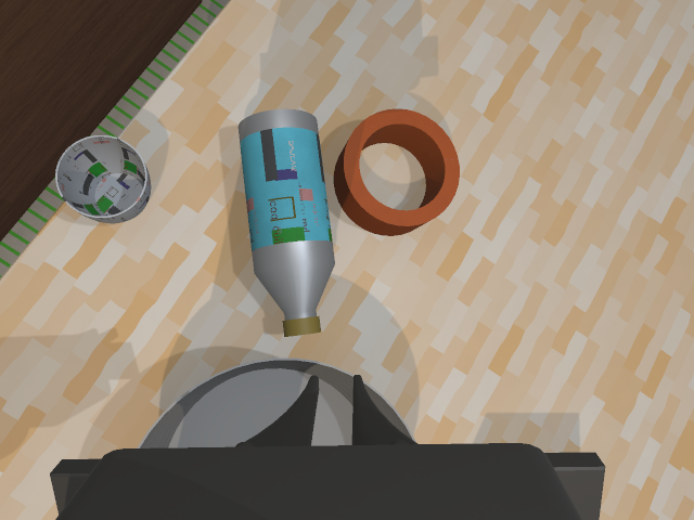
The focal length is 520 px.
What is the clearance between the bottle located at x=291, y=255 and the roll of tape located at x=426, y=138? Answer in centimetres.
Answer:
1.5
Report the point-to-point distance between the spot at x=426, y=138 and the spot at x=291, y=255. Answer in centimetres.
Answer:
16.4
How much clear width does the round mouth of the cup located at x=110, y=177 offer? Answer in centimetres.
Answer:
6.0
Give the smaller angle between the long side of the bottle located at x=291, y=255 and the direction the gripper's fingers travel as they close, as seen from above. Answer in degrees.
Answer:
84
